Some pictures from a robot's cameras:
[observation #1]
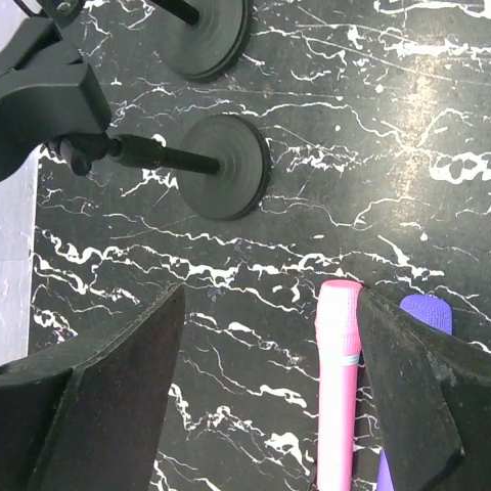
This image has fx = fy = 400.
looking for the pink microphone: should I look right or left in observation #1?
right
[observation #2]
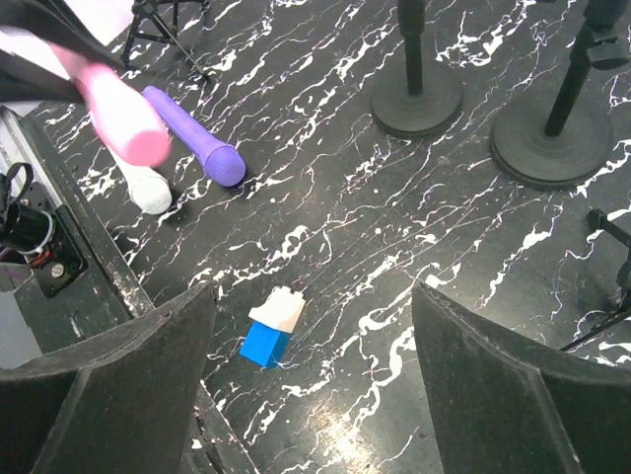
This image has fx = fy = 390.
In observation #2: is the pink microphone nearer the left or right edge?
left
